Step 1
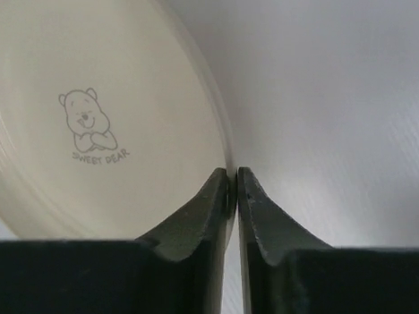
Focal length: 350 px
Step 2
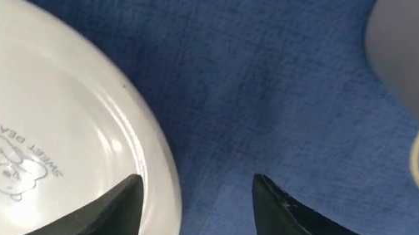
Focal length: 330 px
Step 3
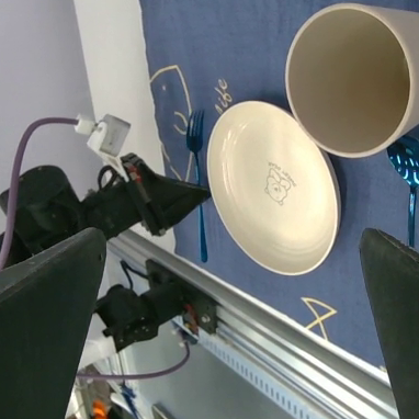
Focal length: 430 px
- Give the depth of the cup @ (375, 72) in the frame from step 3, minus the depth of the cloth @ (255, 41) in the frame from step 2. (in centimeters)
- 17.5 cm
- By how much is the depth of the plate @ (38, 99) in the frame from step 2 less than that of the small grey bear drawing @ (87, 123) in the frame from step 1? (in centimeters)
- 2.8 cm
